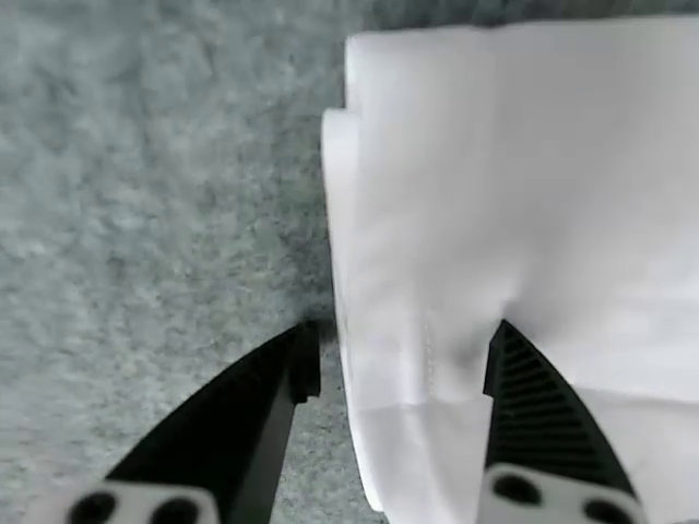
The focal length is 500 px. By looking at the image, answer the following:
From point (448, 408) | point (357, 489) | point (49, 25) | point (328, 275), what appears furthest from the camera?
point (357, 489)

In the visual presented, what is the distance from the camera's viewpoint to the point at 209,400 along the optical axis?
9.8 cm

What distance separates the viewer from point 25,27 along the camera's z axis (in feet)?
0.248

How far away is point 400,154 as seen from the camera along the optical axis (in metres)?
0.092

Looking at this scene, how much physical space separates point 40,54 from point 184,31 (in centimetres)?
2.3

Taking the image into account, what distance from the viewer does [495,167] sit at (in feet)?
0.310

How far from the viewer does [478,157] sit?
9.3cm

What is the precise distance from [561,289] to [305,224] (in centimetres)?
6.2

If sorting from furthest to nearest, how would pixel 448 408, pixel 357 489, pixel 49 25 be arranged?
1. pixel 357 489
2. pixel 448 408
3. pixel 49 25

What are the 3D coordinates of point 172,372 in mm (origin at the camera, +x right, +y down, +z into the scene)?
(-43, 31, 131)

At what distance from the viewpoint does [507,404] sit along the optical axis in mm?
93

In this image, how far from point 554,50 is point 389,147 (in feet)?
0.101

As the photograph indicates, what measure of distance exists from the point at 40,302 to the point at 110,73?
0.060 meters

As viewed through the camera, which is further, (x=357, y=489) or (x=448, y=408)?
(x=357, y=489)

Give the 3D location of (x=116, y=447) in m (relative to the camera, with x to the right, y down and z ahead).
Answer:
(-0.067, 0.059, 0.153)

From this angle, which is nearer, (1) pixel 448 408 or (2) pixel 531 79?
(2) pixel 531 79

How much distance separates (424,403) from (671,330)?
0.064 m

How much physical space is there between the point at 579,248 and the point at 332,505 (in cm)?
13.1

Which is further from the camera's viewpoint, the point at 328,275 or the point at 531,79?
the point at 328,275

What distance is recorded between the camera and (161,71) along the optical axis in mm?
81

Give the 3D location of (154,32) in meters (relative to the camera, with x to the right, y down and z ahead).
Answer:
(-0.028, -0.034, 0.077)

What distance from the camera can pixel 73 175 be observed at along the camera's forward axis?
0.302 feet

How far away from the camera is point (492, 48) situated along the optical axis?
81 millimetres
